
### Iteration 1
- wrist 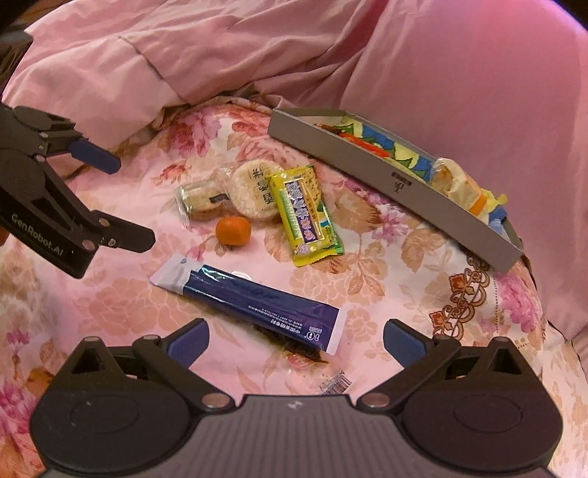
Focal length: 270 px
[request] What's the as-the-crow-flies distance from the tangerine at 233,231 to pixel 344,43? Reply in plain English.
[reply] They're about 42.9 centimetres apart.
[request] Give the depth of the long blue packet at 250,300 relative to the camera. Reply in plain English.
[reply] About 21.2 centimetres from the camera.
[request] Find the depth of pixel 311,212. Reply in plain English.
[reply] 28.1 centimetres from the camera.
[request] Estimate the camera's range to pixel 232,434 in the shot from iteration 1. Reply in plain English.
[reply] Depth: 4.3 centimetres.
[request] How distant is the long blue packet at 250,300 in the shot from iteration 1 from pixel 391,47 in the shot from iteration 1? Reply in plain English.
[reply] ~46.7 centimetres

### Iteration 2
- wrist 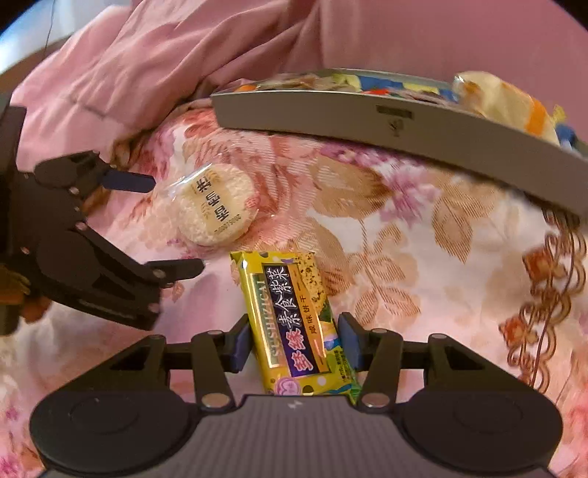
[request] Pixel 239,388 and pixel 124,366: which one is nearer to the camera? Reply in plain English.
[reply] Pixel 124,366 is in front.
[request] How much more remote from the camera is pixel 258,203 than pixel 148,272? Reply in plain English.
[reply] by 8.0 centimetres
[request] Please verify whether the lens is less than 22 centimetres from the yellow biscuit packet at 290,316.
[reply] yep

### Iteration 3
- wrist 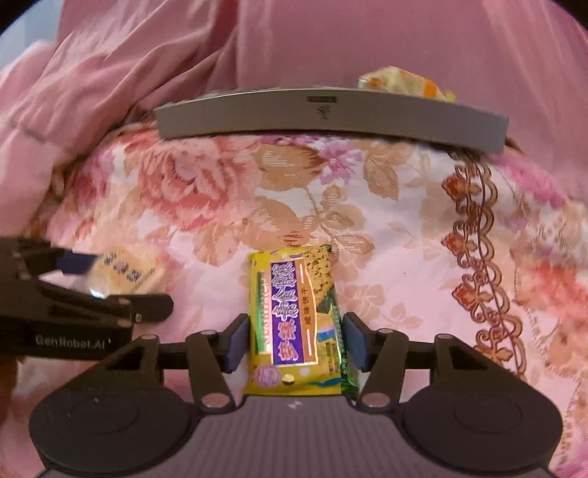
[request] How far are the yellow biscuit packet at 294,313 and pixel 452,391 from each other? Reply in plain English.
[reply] The distance is about 8.6 centimetres.
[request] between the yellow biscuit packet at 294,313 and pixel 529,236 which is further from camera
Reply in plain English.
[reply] That would be pixel 529,236.
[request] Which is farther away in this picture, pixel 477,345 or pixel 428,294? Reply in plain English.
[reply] Pixel 428,294, by depth.
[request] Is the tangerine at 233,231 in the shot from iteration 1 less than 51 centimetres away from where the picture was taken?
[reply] yep
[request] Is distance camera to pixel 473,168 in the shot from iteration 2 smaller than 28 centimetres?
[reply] yep
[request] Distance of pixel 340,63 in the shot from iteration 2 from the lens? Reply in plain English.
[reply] 33.7 centimetres.
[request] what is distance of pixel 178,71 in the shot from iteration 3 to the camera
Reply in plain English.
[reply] 34.1 centimetres from the camera.
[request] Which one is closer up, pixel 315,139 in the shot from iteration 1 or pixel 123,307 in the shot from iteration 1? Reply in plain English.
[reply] Pixel 123,307 in the shot from iteration 1 sits closer.
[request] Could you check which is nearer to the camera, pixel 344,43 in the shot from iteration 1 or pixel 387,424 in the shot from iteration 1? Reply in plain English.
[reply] Pixel 387,424 in the shot from iteration 1, it seems.
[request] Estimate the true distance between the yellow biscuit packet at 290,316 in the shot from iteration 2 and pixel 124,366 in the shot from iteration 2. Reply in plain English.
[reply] It's about 7.9 centimetres.
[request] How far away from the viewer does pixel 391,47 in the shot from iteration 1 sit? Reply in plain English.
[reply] Roughly 34.9 centimetres.
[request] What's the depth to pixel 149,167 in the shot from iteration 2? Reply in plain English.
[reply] 30.0 centimetres, roughly.
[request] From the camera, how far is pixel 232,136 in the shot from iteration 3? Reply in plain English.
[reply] Roughly 22.6 centimetres from the viewpoint.
